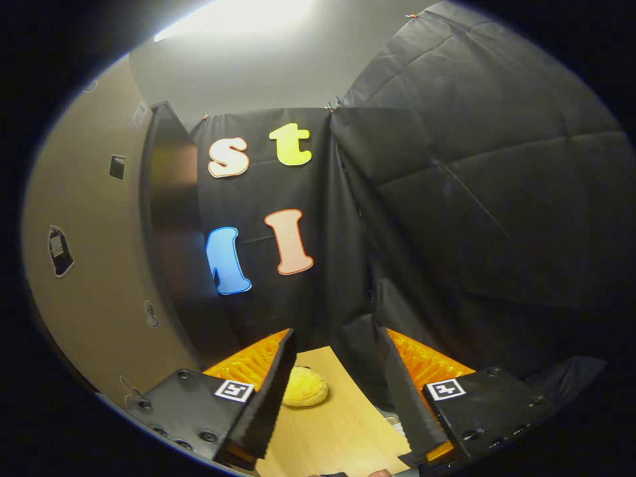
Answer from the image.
> How far is pixel (254, 336) away from pixel (350, 324) in inches?
Looks like 15.3 inches.
> How far is pixel (258, 305) away from pixel (368, 273) in inches?
Looks like 17.2 inches.
> How far is pixel (276, 353) away from pixel (271, 348) in inches?
Looks like 0.3 inches.
> Who is nearer to the camera, pixel (258, 305) or pixel (271, 348)?
Pixel (271, 348), by the look of it.
> How far is pixel (350, 324) from where the picture was taken in inches?
I'd estimate 30.6 inches.
> Estimate depth: pixel (368, 273). Measure in inches.
Roughly 30.6 inches.
